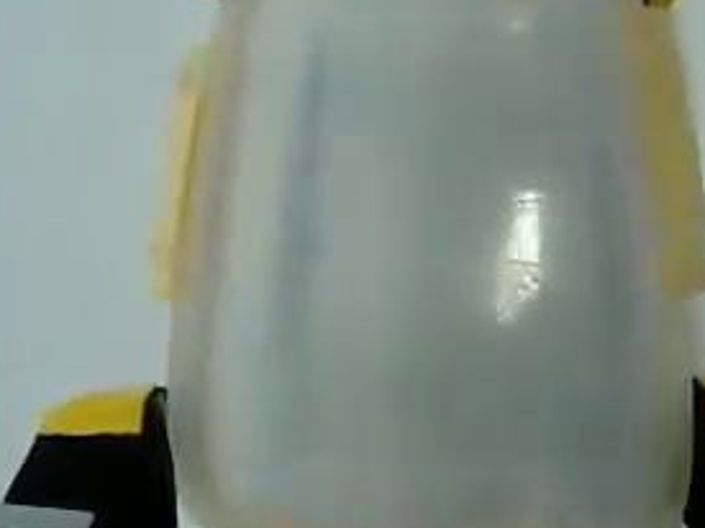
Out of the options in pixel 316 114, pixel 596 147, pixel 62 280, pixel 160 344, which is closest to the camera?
pixel 596 147

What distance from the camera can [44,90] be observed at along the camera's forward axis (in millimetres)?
252

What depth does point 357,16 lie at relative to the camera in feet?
0.570

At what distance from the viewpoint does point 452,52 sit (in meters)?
0.163

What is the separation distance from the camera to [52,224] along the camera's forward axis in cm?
23.2

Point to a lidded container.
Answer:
(429, 239)

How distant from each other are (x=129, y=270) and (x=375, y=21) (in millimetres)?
139

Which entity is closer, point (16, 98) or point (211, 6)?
point (211, 6)

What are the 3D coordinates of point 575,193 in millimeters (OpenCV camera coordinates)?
(64, -19, 147)

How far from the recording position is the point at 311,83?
0.582ft

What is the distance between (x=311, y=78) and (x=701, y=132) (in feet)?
0.450

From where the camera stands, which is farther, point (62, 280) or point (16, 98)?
point (16, 98)

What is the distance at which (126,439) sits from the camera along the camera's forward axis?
9.0 cm

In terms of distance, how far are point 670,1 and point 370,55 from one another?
0.323 feet

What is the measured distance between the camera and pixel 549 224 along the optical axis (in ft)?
0.485

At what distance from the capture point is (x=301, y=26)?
0.592 ft

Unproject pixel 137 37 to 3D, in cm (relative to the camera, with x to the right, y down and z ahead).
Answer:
(-10.9, -10.4, 23.7)

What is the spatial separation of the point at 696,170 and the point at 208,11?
214 millimetres
